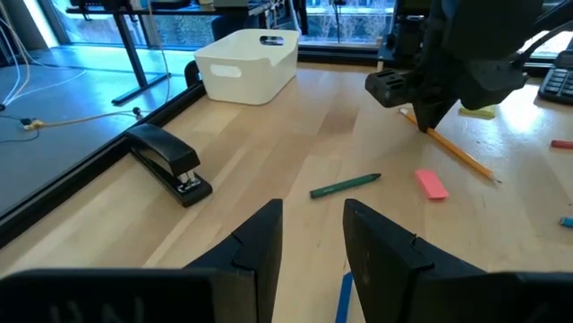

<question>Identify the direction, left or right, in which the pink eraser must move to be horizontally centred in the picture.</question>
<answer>left</answer>
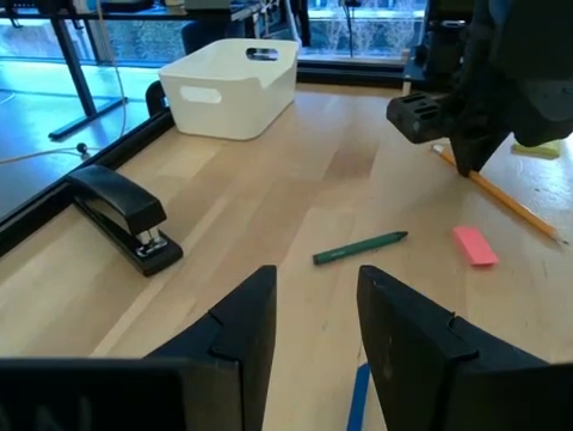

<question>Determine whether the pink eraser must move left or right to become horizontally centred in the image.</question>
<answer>left</answer>
